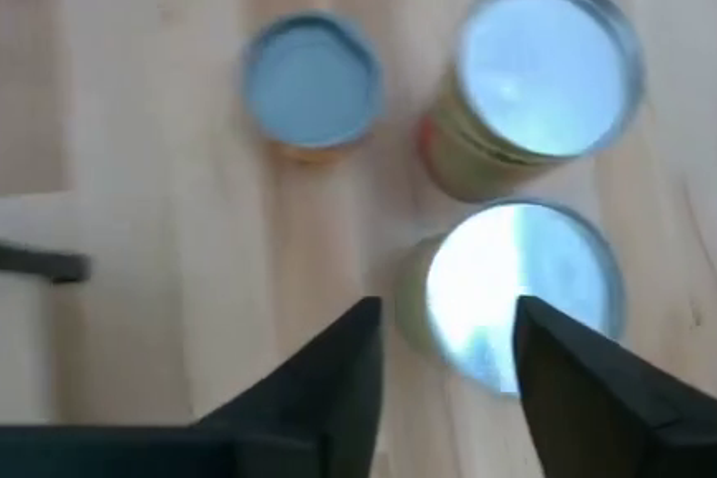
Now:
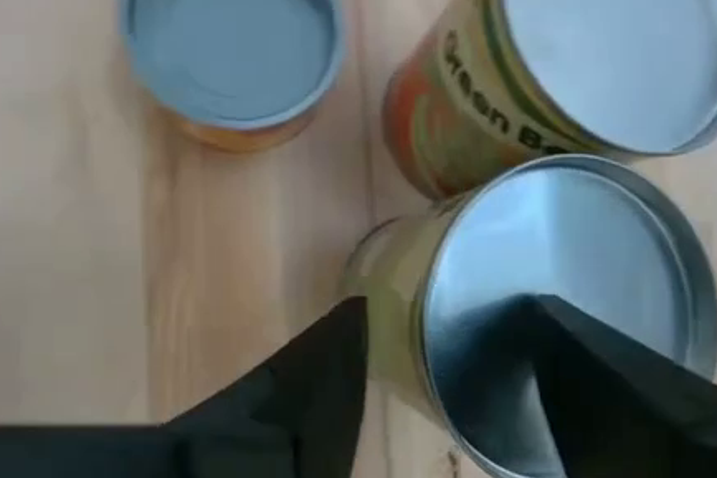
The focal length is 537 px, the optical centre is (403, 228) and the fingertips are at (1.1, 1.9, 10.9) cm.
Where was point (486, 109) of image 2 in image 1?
[471, 141]
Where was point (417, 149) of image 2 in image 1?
[437, 163]
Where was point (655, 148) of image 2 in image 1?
[574, 150]
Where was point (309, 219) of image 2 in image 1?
[373, 210]
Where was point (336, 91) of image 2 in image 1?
[382, 117]
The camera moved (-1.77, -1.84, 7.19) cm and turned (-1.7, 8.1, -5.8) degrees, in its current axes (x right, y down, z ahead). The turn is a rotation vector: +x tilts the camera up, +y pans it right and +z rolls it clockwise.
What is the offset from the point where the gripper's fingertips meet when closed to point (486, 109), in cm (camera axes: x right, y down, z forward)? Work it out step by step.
Same point in image 1: (471, 141)
Lens distortion: small
With the camera's turn undone = (471, 141) rotated by (1.7, -8.1, 5.8) degrees = (404, 129)
Shift in x = 404 - 486 = -82 px
Pixels from centre = 404 - 403 = 1 px
Depth = (focal length * move right - pixels from centre * move ahead) / shift = (537 * (-1.77) - 1 * 7.19) / (-82) = (-950.49 - 7.19) / (-82) = -957.68 / (-82) = 11.7 cm
Right of the camera = (x - centre x) * depth / focal length = (486 - 403) * 11.7 / 537 = 1.8 cm
Down from the camera = (y - centre y) * depth / focal length = (109 - 228) * 11.7 / 537 = -2.6 cm
From the fingertips = (right, down, depth) - fingertips = (1.8, -2.6, 11.7) - (1.1, 1.9, 10.9) = (0.7, -4.5, 0.8) cm
Between the fingers? no
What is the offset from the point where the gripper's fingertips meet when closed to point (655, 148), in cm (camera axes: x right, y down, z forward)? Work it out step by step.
Same point in image 1: (574, 150)
Lens distortion: small
With the camera's turn undone = (574, 150) rotated by (1.7, -8.1, 5.8) degrees = (502, 150)
Shift in x = 502 - 655 = -153 px
Pixels from centre = 502 - 403 = 99 px
Depth = (focal length * move right - pixels from centre * move ahead) / shift = (537 * (-1.77) - 99 * 7.19) / (-153) = (-950.49 - 711.81) / (-153) = -1662.3 / (-153) = 10.9 cm
Right of the camera = (x - centre x) * depth / focal length = (655 - 403) * 10.9 / 537 = 5.1 cm
Down from the camera = (y - centre y) * depth / focal length = (148 - 228) * 10.9 / 537 = -1.6 cm
From the fingertips = (right, down, depth) - fingertips = (5.1, -1.6, 10.9) - (1.1, 1.9, 10.9) = (4.0, -3.5, 0.0) cm
Between the fingers? no
